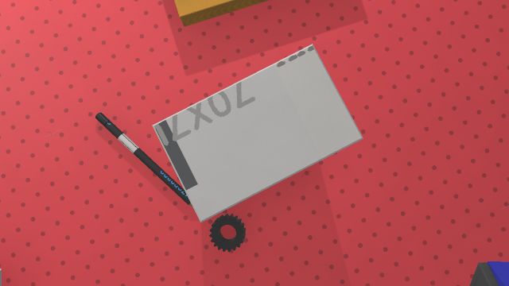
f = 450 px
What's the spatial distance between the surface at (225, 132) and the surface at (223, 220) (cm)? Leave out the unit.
16.4
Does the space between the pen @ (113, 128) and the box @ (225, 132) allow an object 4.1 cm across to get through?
nope
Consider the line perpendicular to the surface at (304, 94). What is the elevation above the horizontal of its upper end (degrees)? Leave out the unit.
90
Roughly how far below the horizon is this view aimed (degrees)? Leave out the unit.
86
